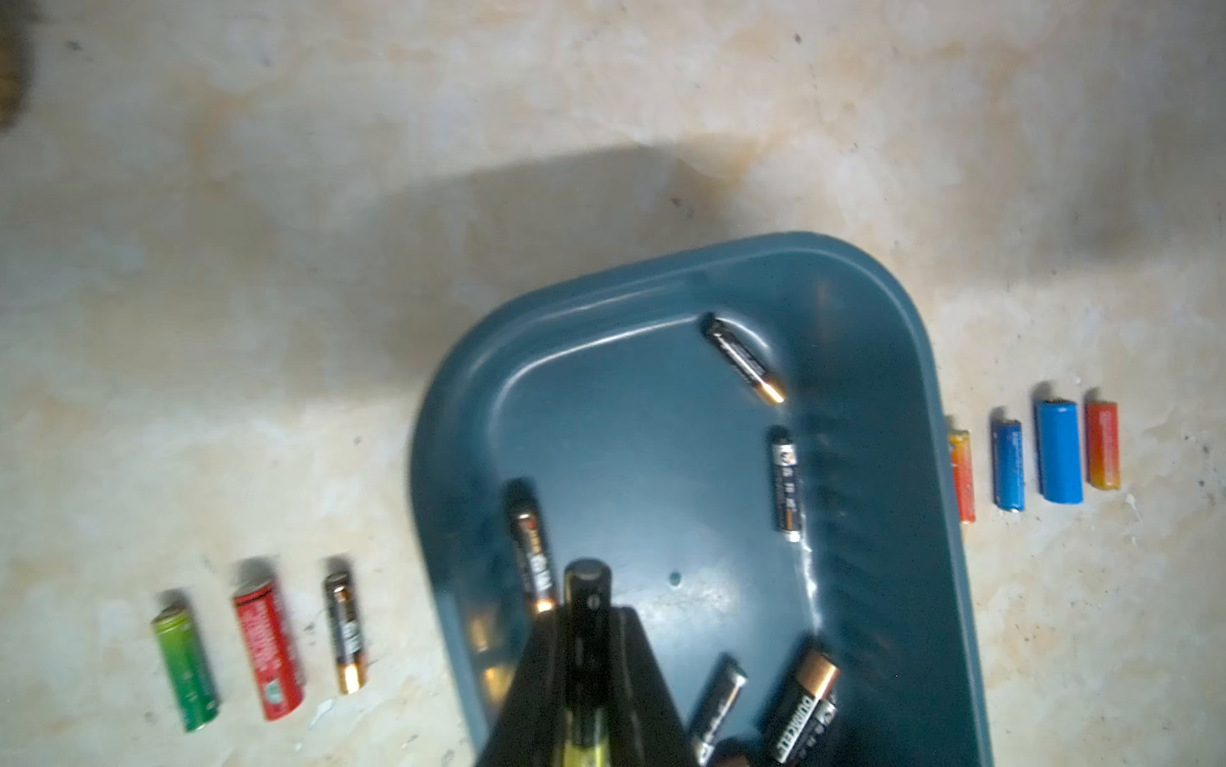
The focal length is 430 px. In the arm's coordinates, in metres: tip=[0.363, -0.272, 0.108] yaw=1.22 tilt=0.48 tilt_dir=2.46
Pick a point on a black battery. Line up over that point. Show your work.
Black battery: pixel (586, 587)
Spot straight below the gripper: (598, 627)
Gap right in the picture ≈ -0.004 m
Gap up in the picture ≈ 0.014 m
Picture right, in the arm's axes = (cos(yaw), sin(yaw)) = (cos(1.22), sin(1.22)) = (0.344, 0.939)
Picture up, in the arm's axes = (-sin(yaw), cos(yaw)) = (-0.939, 0.344)
Move = gap right × picture right + gap up × picture up = -0.004 × (0.344, 0.939) + 0.014 × (-0.939, 0.344) = (-0.015, 0.001) m
Target = tip + move = (0.363, -0.272) + (-0.015, 0.001) = (0.348, -0.271) m
Distance to move = √((-0.015)² + 0.001²) = 0.015 m
Already lined up (within 0.02 m)? 0.015 < 0.02, so yes
